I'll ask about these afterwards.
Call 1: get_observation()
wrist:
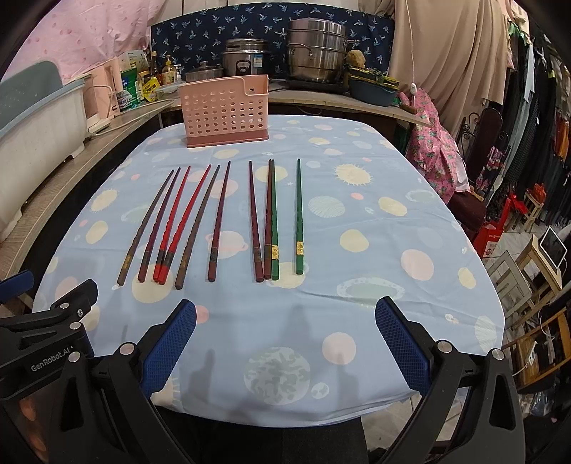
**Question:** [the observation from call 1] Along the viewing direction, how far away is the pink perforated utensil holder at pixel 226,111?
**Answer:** About 38.3 cm.

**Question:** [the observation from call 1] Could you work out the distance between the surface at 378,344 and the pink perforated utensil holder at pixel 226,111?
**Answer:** About 46.3 cm.

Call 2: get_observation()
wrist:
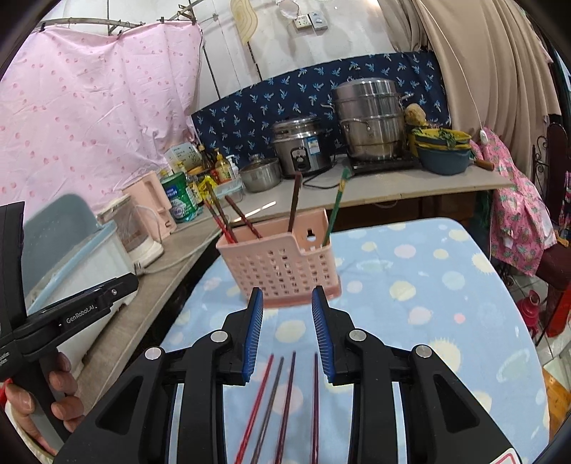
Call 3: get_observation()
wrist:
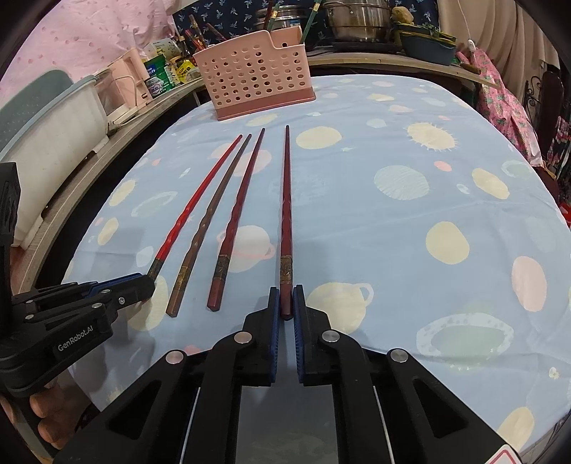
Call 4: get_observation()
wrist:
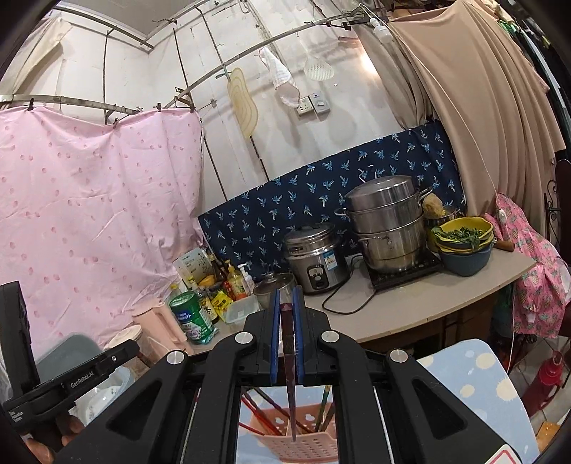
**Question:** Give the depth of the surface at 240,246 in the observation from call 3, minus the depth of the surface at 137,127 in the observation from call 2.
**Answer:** -58.7 cm.

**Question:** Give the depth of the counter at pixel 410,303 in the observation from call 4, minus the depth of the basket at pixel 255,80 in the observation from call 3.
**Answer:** 30.1 cm.

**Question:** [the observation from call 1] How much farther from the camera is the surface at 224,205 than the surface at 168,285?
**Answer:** About 8.8 cm.

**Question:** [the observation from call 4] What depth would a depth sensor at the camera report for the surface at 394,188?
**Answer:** About 63.8 cm.

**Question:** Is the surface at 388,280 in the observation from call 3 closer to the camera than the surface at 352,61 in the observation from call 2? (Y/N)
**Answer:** Y.

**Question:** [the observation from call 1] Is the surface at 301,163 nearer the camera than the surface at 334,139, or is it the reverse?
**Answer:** The surface at 301,163.

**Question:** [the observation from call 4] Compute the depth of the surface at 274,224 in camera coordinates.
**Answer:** About 115.8 cm.

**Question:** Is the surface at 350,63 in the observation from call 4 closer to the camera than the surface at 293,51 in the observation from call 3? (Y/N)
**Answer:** N.

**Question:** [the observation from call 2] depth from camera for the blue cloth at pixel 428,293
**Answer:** About 31.1 cm.

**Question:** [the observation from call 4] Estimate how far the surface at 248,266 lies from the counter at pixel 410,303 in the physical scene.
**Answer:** About 93.9 cm.

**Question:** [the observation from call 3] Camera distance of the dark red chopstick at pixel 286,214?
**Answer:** About 16.8 cm.

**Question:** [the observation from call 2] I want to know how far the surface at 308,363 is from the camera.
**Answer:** About 28.2 cm.

